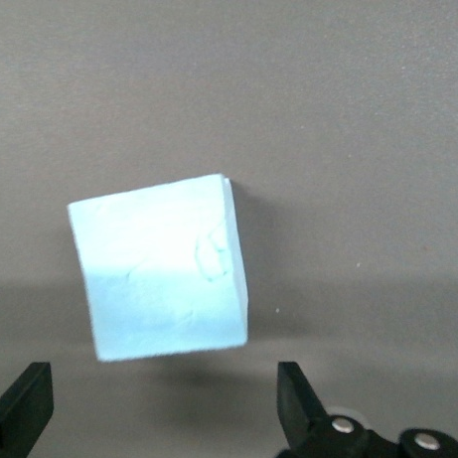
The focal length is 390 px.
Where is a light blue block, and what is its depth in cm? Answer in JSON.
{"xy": [158, 247], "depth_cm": 13.5}
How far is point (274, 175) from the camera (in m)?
0.184
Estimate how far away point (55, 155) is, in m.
0.197
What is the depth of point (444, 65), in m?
0.169
